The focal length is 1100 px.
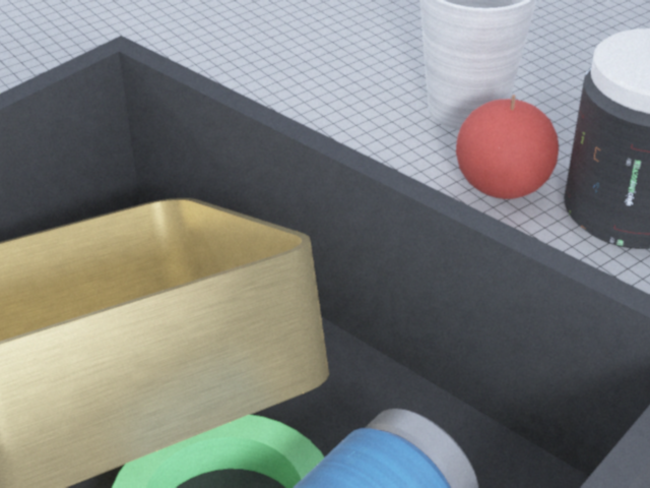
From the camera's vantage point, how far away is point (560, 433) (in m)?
0.55

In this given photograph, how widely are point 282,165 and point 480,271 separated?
13.1 cm

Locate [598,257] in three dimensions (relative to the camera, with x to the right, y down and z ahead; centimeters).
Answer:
(17.3, 0.9, 69.1)

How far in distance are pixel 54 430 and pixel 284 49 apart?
0.51m

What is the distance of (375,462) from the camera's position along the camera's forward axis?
45.6 centimetres

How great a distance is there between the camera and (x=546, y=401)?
21.54 inches

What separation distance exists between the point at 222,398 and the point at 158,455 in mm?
65

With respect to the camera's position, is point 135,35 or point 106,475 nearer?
point 106,475

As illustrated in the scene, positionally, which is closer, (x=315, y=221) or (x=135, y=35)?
(x=315, y=221)

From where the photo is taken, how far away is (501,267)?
0.52m

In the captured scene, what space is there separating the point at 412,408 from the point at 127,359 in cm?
18.6

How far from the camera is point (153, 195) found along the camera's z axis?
706 millimetres

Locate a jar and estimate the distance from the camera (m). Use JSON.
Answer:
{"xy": [646, 137], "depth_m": 0.638}

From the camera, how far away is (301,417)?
586mm

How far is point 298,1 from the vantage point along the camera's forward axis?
0.96 meters

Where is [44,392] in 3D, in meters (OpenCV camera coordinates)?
(-0.113, 0.060, 0.446)

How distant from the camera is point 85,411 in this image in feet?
1.50
